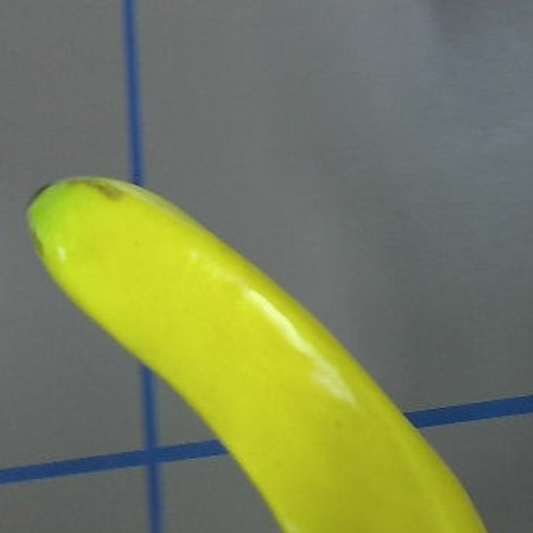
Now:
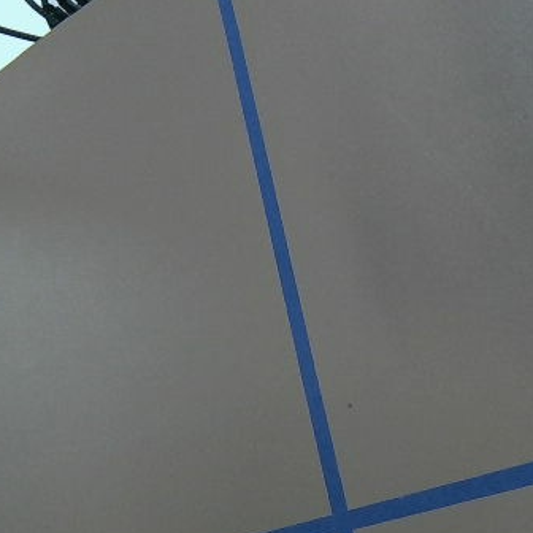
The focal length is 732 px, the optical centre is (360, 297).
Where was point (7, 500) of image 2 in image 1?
out of view
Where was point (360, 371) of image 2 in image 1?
[69, 336]
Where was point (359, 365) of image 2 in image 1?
[69, 331]
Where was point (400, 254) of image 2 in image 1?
hidden
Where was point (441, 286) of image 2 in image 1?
hidden
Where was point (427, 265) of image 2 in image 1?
hidden
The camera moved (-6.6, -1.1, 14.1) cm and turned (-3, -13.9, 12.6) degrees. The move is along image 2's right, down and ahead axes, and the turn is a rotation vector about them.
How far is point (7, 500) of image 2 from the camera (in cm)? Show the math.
Same point in image 1: out of view, so can't triangulate
Depth ≈ 51.7 cm
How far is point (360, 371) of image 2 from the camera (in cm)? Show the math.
Same point in image 1: (69, 336)
Lens distortion: small
Without the rotation = (69, 336) rotated by (3, 13.9, -12.6) degrees = (269, 336)
Disparity in x = 269 − 360 = -91 px
Pixels from centre = 269 − 360 = -91 px
Depth = (focal length × move right − pixels from centre × move ahead) ÷ disparity = (732 × (-6.6) − (-91) × 14.1) ÷ (-91) = (-4831.2 − (-1283.1)) ÷ (-91) = -3548.1 ÷ (-91) = 39.0 cm
